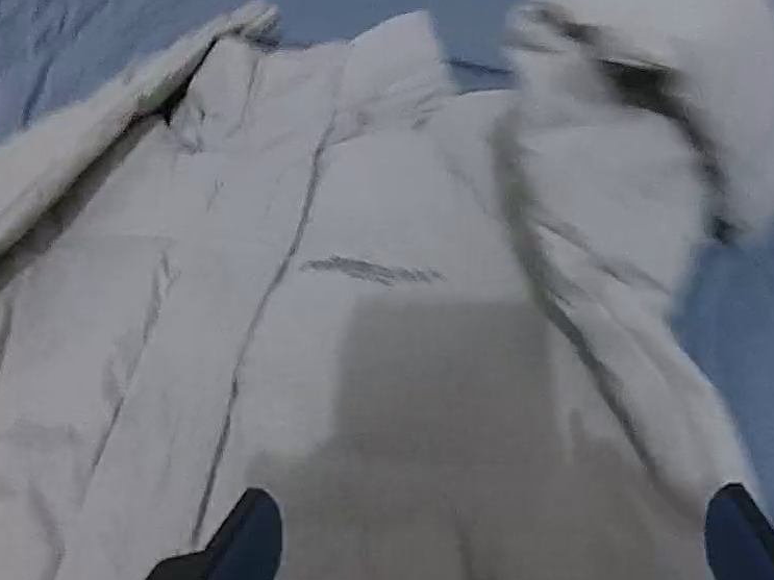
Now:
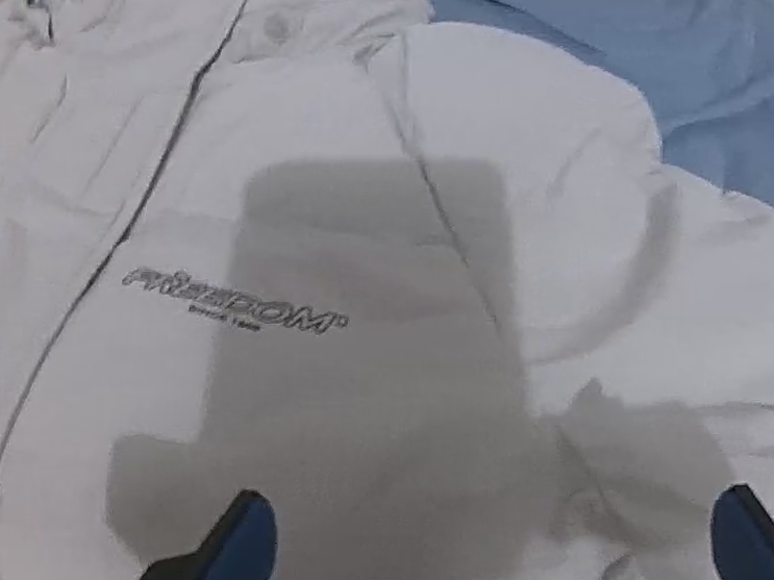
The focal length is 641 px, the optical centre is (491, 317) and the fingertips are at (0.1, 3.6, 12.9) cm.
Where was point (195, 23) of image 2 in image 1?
[305, 121]
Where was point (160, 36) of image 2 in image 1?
[284, 133]
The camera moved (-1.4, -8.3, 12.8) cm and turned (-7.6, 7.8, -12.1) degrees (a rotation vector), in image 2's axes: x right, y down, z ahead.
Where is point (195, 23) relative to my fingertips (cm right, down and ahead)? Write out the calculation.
In image 1: (305, 121)
Lens distortion: too large to triangulate
Estimated depth ≈ 22.4 cm
Right of the camera ≈ -12.2 cm
Down from the camera ≈ -12.2 cm
From the fingertips = (right, down, depth) − fingertips = (-12.2, -12.2, 22.4) − (0.1, 3.6, 12.9) = (-12.3, -15.8, 9.5) cm
Between the fingers? no
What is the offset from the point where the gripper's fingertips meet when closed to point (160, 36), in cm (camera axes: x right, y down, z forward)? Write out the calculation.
In image 1: (284, 133)
Lens distortion: too large to triangulate
Estimated depth ≈ 21.8 cm
Right of the camera ≈ -13.5 cm
Down from the camera ≈ -11.5 cm
From the fingertips = (right, down, depth) − fingertips = (-13.5, -11.5, 21.8) − (0.1, 3.6, 12.9) = (-13.6, -15.1, 8.9) cm
Between the fingers? no
